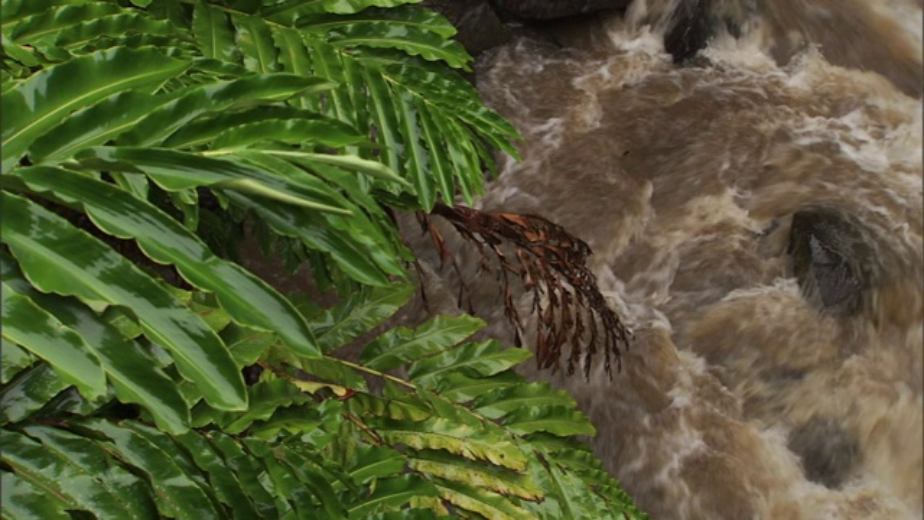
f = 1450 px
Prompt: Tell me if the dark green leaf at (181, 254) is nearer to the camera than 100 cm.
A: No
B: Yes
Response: A

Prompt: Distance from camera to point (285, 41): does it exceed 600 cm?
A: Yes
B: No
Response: B

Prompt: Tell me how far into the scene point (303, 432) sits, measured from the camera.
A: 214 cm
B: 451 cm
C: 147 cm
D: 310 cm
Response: A

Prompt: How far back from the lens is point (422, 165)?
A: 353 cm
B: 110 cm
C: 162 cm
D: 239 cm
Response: D

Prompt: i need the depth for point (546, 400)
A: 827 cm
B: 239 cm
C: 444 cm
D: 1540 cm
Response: B

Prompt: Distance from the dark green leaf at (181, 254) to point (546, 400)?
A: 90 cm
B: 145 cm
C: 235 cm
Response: A

